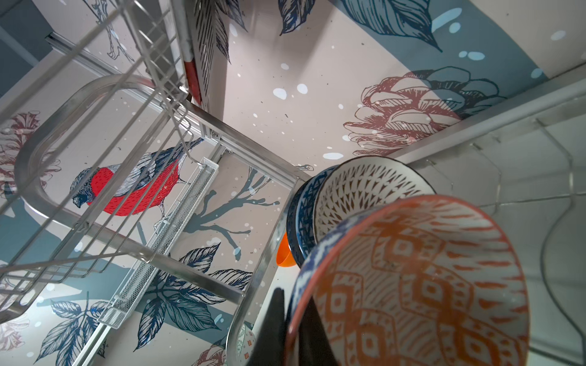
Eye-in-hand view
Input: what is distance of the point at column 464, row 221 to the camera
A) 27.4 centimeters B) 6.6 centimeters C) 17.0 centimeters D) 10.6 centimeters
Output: D) 10.6 centimeters
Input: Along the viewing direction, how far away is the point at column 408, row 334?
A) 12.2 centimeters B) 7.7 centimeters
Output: A) 12.2 centimeters
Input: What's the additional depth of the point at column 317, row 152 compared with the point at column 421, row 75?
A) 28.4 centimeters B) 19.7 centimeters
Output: A) 28.4 centimeters
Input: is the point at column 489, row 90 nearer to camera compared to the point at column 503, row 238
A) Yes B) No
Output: B) No
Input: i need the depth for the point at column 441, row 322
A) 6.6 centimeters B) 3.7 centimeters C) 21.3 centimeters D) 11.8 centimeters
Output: D) 11.8 centimeters
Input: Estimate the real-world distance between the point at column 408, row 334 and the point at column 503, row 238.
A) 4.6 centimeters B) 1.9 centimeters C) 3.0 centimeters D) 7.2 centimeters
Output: D) 7.2 centimeters
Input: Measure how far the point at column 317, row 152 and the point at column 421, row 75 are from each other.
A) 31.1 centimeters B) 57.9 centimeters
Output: A) 31.1 centimeters
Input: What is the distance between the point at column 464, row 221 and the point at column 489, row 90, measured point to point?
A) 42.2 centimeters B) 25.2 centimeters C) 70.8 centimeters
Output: B) 25.2 centimeters
